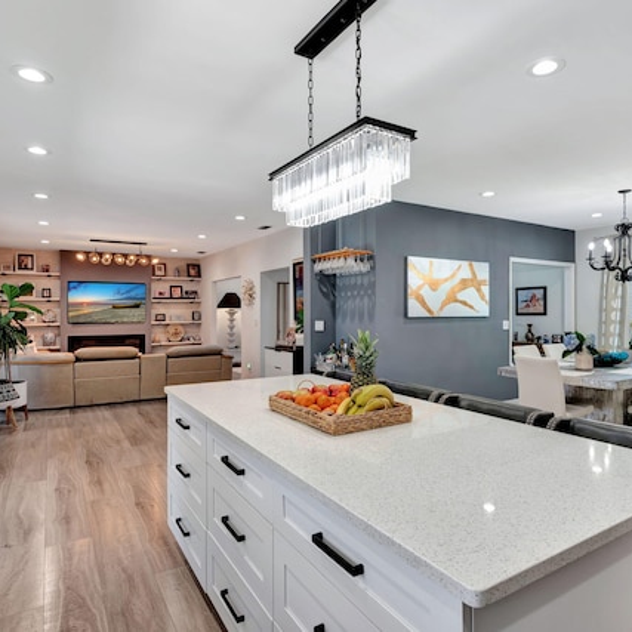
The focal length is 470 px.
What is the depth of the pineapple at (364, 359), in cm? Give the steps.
Opposite edges: (365, 329), (364, 385)
Real span ≈ 26.1 cm
Span in pixels = √((365 - 364)² + (385 - 329)²) = 56 px
Distance from the camera = focal length × real span / span in pixels = 470 × 26.1 / 56 = 219.1 cm
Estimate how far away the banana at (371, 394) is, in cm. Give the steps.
Opposite edges: (350, 397), (393, 393)
Real span ≈ 16.6 cm
Span in pixels = √((393 - 350)² + (397 - 393)²) = 43 px
Distance from the camera = focal length × real span / span in pixels = 470 × 16.6 / 43 = 181.4 cm
